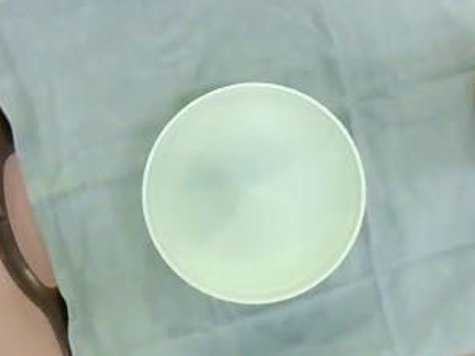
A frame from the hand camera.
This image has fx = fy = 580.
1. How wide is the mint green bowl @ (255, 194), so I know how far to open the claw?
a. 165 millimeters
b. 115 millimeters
b. 115 millimeters
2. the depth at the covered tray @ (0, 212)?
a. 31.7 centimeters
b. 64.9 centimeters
a. 31.7 centimeters
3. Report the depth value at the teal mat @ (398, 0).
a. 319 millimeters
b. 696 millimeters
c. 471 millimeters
a. 319 millimeters
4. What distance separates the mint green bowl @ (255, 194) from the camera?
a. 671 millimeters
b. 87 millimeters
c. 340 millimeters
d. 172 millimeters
c. 340 millimeters
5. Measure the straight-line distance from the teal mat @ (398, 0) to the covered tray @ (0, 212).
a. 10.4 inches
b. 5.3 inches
a. 10.4 inches
